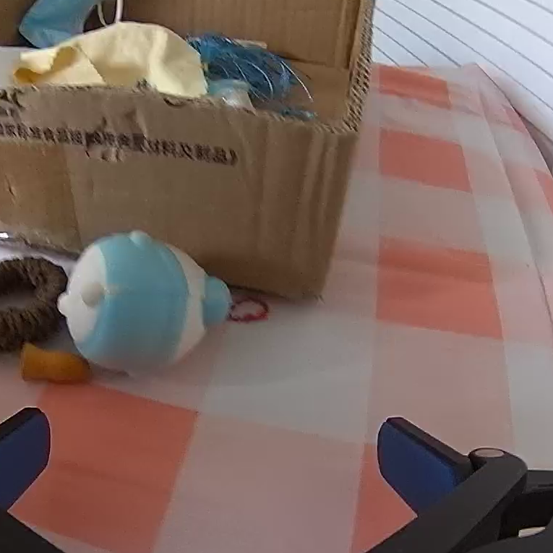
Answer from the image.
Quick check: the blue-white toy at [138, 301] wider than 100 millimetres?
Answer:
nope
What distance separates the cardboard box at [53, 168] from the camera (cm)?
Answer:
18.5 centimetres
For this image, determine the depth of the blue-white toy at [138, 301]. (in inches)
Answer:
6.2 inches
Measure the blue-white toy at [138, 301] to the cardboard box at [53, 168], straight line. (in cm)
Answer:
6.6 centimetres
